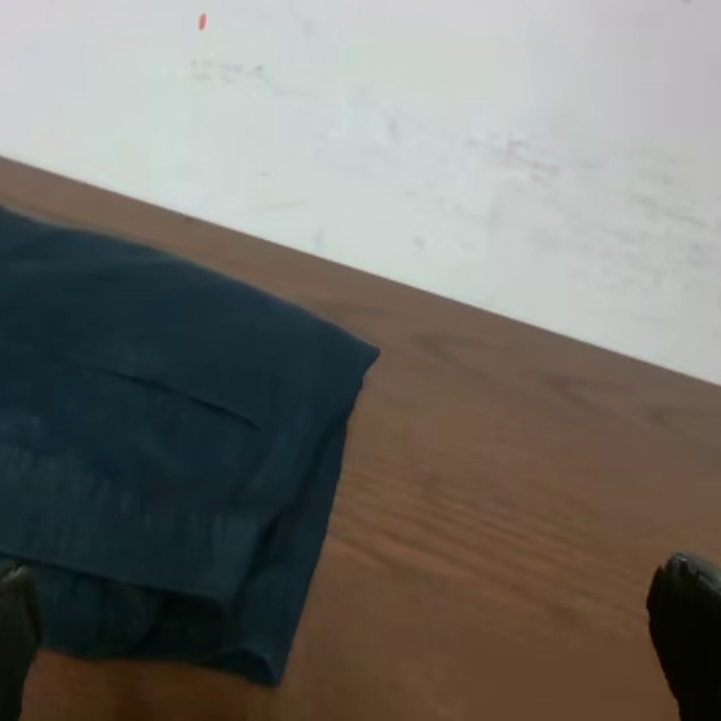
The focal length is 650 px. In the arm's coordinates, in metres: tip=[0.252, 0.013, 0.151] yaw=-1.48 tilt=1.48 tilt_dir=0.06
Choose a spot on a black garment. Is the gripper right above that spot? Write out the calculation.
Black garment: pixel (15, 391)
Where the gripper would land: below the picture
Gap right in the picture ~ -0.112 m
Gap up in the picture ~ 0.169 m
Picture right, in the arm's axes = (cos(yaw), sin(yaw)) = (cos(-1.48), sin(-1.48)) = (0.091, -0.996)
Picture up, in the arm's axes = (-sin(yaw), cos(yaw)) = (0.996, 0.091)
Move = gap right * picture right + gap up * picture up = -0.112 * (0.091, -0.996) + 0.169 * (0.996, 0.091) = (0.158, 0.127) m
Goal = tip + move = (0.252, 0.013) + (0.158, 0.127) = (0.410, 0.140) m
Distance to move = sqrt(0.158**2 + 0.127**2) = 0.203 m
Lined up (within 0.02 m)? 0.203 >= 0.02, so no
